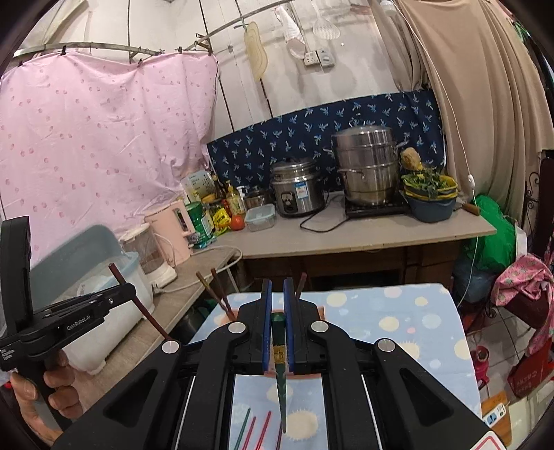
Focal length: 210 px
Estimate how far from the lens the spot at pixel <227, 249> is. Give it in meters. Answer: About 0.867 meters from the camera.
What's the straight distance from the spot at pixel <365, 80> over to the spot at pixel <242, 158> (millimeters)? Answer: Estimated: 933 millimeters.
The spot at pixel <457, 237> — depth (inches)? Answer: That's 22.1 inches.
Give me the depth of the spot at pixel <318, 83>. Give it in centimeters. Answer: 105.0 centimeters from the camera.
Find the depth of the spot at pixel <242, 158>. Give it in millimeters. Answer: 1310 millimeters, roughly.
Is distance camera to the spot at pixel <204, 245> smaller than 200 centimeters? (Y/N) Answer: Y
